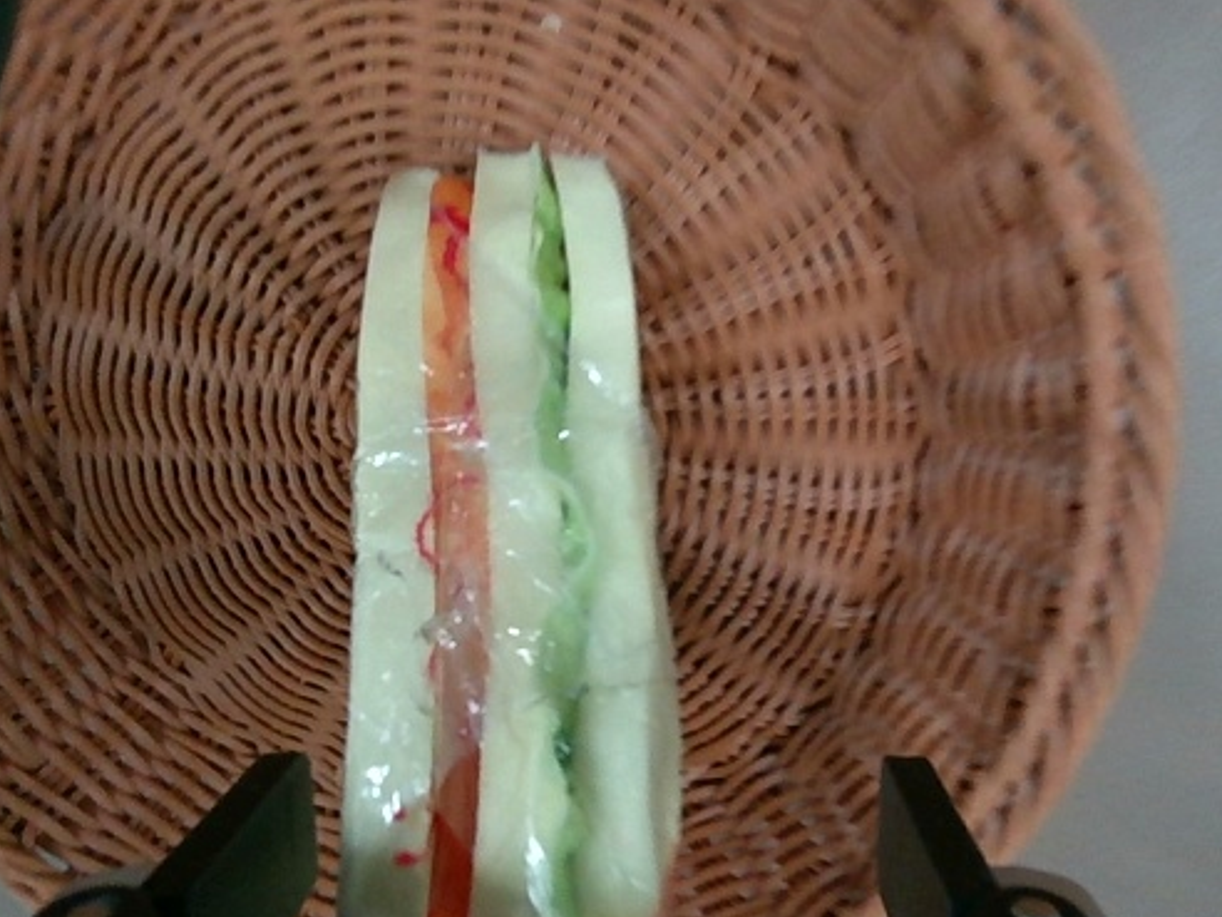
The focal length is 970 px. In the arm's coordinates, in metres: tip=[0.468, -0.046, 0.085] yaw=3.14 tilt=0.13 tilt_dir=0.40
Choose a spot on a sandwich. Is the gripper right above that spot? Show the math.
Sandwich: at (515, 602)
Where the gripper would land: (603, 771)
Offset right in the image: about -0.010 m
Offset up in the image: about 0.034 m
Image right, in the arm's axes = (cos(yaw), sin(yaw)) = (cos(3.14), sin(3.14)) = (-1.000, 0.002)
Image up, in the arm's axes = (-sin(yaw), cos(yaw)) = (-0.002, -1.000)
Move = offset right * image right + offset up * image up = -0.010 * (-1.000, 0.002) + 0.034 * (-0.002, -1.000) = (0.010, -0.034) m
New position = tip + move = (0.468, -0.046) + (0.010, -0.034) = (0.478, -0.080) m
Length of the move = sqrt(0.010^2 + (-0.034)^2) = 0.035 m
Lined up (within 0.02 m)? 0.035 >= 0.02, so no
